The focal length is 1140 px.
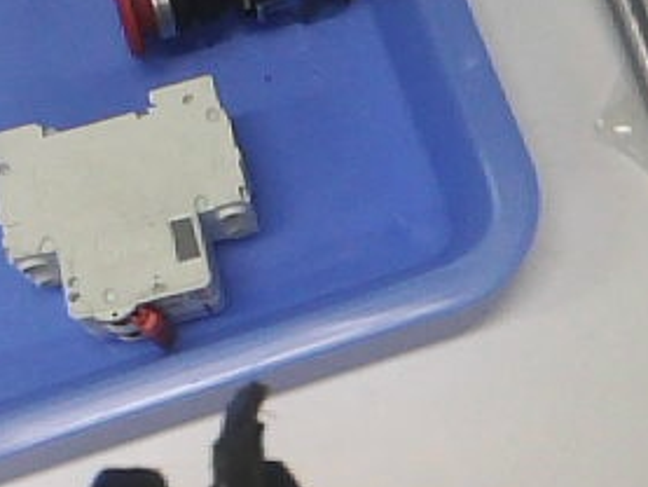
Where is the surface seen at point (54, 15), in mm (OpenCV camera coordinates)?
(-96, -82, 403)

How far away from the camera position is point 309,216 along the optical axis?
0.376m

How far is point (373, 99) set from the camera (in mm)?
387

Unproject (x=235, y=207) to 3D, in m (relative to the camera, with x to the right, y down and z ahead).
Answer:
(-0.027, -0.011, 0.344)

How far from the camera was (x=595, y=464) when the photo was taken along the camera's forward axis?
35.1cm

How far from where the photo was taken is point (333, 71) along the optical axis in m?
0.391

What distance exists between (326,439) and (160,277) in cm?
7.4

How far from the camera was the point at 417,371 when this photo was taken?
1.188 feet

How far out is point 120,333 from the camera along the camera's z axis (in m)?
0.352

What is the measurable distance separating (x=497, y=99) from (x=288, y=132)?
7.0 cm

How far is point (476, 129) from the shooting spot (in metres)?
0.352

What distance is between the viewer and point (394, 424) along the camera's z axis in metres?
0.357

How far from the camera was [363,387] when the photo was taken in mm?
361

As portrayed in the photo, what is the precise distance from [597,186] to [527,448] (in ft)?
0.284

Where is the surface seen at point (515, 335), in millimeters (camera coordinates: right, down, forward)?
(59, 29, 364)

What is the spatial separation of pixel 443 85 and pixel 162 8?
0.305 ft

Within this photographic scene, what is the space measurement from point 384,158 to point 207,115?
6.5cm

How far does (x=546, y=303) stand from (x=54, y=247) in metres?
0.152
